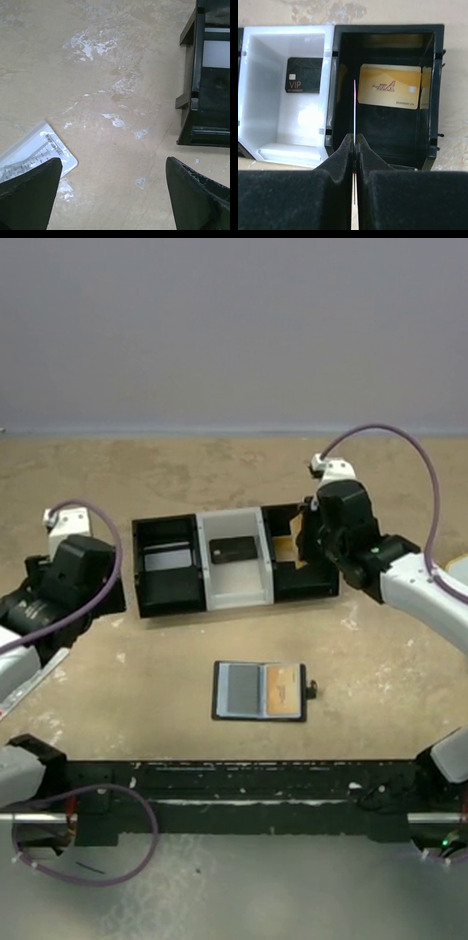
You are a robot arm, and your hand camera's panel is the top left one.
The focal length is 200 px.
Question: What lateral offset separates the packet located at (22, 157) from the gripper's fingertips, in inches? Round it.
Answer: Left: 5 inches

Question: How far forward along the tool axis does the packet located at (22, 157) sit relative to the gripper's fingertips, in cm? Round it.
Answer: Around 8 centimeters

